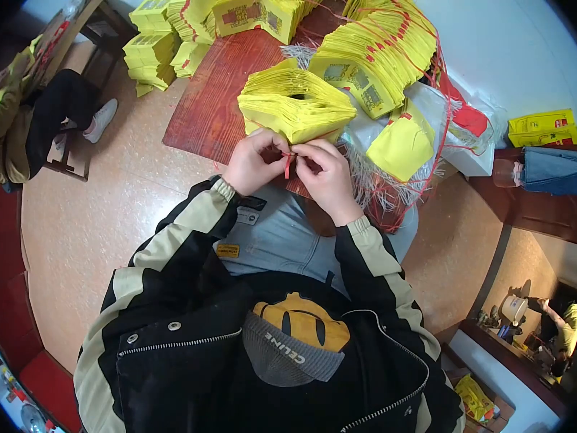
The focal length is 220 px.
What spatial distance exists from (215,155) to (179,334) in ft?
1.214

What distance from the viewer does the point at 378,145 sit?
44.8 cm

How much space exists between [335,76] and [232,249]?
1.424 ft

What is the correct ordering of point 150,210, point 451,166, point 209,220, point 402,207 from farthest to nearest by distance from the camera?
point 150,210, point 451,166, point 402,207, point 209,220

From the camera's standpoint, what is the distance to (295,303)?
312 mm

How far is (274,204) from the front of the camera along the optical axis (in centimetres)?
46.9

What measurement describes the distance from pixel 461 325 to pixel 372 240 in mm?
1459

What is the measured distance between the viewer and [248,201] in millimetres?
461

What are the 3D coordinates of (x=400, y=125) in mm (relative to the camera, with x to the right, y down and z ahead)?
(245, -198, 409)

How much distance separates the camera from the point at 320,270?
45.5 cm

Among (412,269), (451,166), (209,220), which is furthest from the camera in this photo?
(412,269)

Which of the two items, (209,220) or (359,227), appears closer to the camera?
(209,220)

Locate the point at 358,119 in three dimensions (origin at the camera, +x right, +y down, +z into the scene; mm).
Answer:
(161, -222, 456)

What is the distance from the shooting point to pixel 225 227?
1.141 ft

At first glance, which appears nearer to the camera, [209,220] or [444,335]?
[209,220]

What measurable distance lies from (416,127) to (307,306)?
0.421 meters

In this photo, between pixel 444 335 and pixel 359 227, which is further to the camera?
pixel 444 335

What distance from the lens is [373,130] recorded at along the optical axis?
0.461 meters

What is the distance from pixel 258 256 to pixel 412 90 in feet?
1.839

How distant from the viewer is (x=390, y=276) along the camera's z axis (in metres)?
0.352

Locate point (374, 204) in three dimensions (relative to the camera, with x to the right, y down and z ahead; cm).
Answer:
(19.7, -2.8, 48.0)

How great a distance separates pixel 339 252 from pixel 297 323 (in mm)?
173

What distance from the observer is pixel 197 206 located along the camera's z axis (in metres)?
0.320
